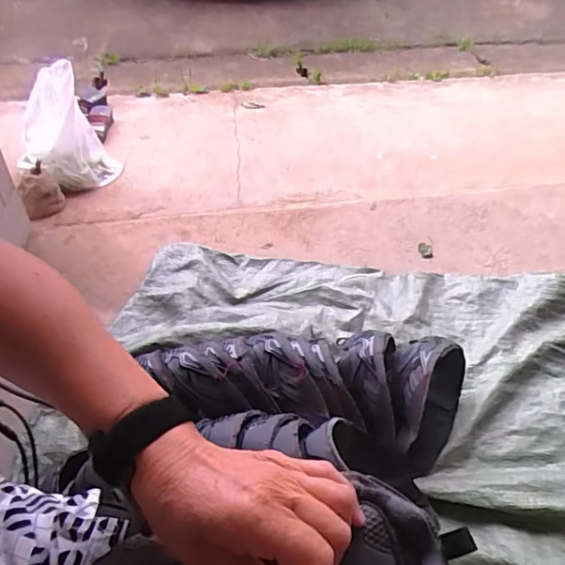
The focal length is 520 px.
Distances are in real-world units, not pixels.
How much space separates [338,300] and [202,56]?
1.61 metres

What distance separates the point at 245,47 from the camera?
2.30 meters

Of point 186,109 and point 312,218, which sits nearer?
point 312,218

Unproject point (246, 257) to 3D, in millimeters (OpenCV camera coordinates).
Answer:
(-81, -56, 1174)

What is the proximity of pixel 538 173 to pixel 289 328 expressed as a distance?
1.04 m

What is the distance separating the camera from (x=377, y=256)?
1228 millimetres

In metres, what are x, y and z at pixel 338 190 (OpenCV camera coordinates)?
(0.159, -0.263, 1.488)

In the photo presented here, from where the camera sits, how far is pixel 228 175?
151.3cm

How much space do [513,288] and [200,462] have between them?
99.0 cm

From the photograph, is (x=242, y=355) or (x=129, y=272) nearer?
(x=242, y=355)

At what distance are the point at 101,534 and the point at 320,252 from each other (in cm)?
90.7

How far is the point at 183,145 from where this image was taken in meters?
1.56

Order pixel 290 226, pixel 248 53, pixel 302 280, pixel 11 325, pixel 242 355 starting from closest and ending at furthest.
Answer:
pixel 11 325 < pixel 242 355 < pixel 302 280 < pixel 290 226 < pixel 248 53

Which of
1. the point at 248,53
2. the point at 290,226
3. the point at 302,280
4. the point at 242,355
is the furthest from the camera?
the point at 248,53

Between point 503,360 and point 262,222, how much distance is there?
63.6cm

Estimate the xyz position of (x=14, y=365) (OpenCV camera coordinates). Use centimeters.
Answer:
(-17.2, 5.3, 33.6)

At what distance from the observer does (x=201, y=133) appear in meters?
1.63

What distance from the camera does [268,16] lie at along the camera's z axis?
2.46 m

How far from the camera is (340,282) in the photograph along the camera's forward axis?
112.5 centimetres

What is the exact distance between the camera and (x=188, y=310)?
1.02 m

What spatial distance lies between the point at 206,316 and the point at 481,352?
531mm

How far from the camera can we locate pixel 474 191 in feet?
4.91

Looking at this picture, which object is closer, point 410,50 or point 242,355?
point 242,355
